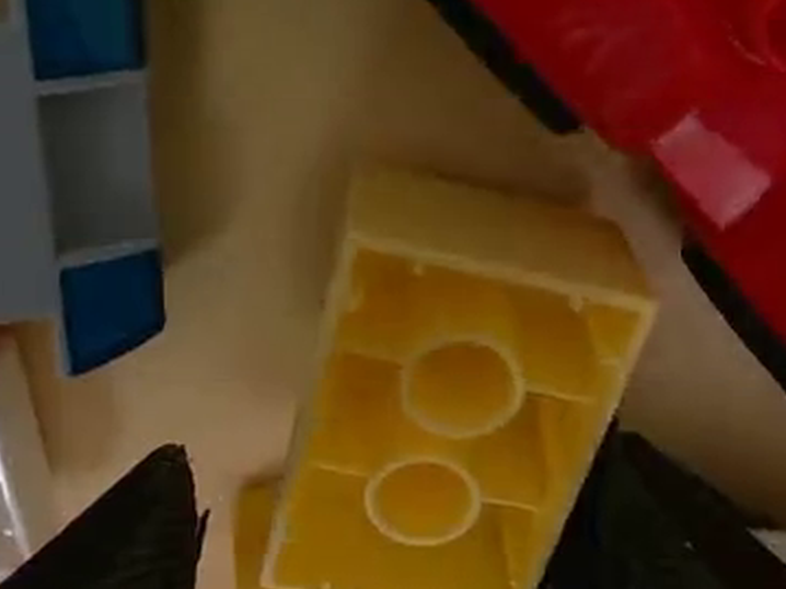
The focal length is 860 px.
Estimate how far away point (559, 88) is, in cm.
7.4
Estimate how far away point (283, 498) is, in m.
0.100
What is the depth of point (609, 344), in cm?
8.7
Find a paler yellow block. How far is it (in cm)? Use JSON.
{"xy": [489, 316], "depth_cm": 8.7}
